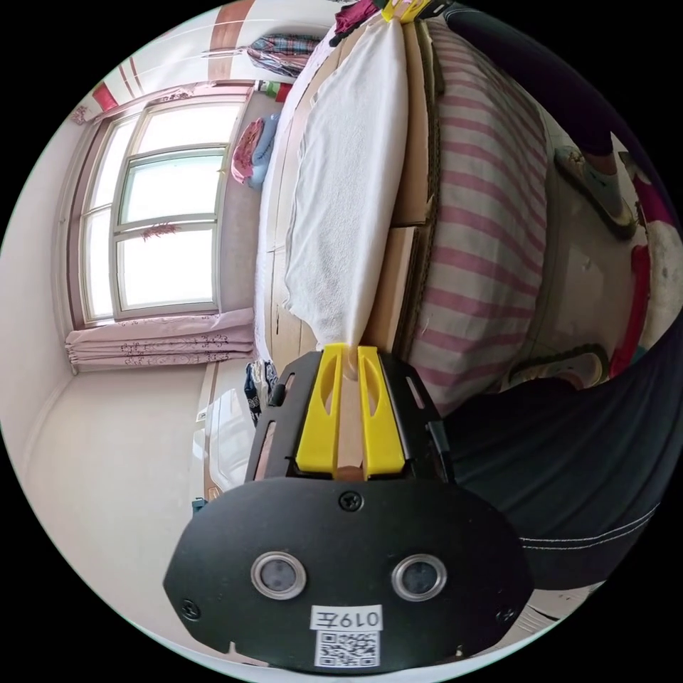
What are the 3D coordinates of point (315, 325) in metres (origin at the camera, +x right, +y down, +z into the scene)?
(-0.057, -0.041, 0.375)

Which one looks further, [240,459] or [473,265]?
[240,459]

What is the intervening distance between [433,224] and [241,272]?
3.156 metres

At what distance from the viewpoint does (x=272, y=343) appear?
3.982 feet

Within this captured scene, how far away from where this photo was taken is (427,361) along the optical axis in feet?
0.818

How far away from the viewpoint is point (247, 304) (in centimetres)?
287.9

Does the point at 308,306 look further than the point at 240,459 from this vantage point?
No

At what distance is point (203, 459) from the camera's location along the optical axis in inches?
53.14

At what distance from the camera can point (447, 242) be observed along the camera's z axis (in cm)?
19.0

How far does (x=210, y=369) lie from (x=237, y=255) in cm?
176.7

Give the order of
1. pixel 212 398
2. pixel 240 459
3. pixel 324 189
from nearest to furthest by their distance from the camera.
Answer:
pixel 324 189
pixel 240 459
pixel 212 398

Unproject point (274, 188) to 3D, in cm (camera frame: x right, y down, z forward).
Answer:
(-47.0, -104.0, 102.5)

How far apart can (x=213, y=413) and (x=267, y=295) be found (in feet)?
5.016

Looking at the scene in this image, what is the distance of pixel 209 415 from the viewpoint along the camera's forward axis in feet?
5.968

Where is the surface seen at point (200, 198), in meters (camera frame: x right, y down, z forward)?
(-2.299, -2.364, 2.134)

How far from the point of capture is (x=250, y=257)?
263.3cm

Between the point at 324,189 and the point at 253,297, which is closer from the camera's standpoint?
the point at 324,189

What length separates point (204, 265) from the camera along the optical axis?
8.642ft

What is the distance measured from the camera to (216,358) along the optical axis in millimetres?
2741

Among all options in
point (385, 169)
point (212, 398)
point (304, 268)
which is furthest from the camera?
point (212, 398)

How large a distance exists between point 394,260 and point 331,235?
0.170m

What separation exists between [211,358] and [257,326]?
1.091m

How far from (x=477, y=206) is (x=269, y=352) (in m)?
1.385
